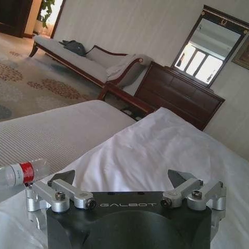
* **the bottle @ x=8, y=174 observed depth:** 55 cm
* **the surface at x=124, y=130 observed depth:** 101 cm
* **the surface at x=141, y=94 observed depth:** 326 cm
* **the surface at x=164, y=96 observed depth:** 315 cm
